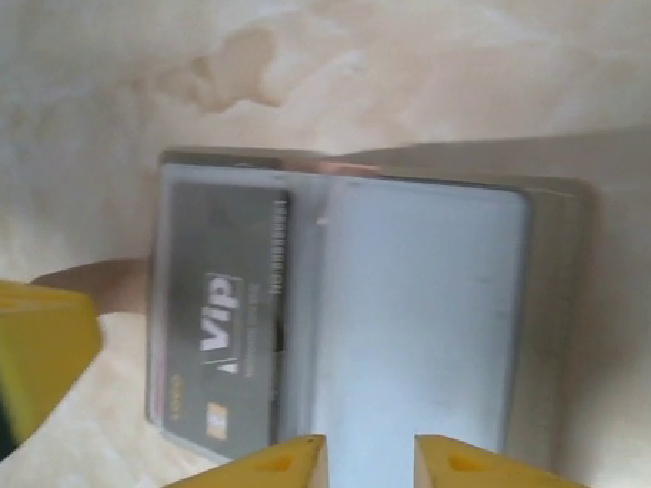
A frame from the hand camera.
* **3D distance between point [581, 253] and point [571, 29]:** 5.1 centimetres
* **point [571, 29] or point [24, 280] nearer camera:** point [571, 29]
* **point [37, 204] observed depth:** 27.2 centimetres
